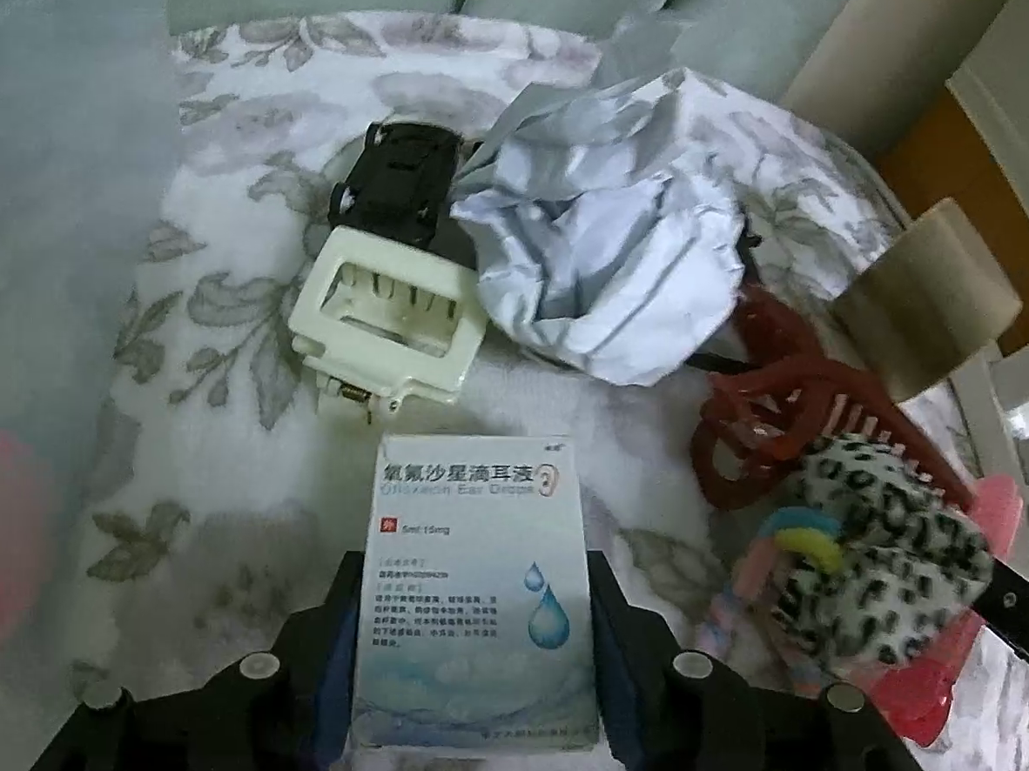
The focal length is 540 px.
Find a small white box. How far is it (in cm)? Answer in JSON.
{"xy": [474, 641], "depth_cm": 9.6}
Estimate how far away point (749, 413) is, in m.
0.139
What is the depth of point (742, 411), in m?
0.139
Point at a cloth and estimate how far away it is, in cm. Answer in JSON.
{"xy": [918, 562], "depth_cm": 8.9}
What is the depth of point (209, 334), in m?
0.154
